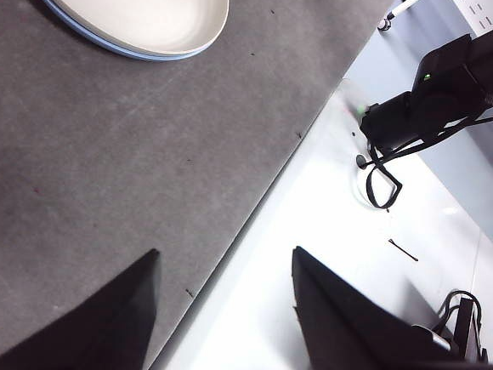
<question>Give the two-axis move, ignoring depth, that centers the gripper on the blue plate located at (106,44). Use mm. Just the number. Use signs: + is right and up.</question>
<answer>-102, 53</answer>
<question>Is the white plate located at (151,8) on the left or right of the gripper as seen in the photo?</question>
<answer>left</answer>
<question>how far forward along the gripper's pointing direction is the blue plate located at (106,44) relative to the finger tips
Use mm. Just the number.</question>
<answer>235</answer>
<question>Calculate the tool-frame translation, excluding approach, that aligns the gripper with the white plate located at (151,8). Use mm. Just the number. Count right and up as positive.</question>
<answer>-74, 83</answer>
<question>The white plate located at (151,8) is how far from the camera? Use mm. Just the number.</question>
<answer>372</answer>
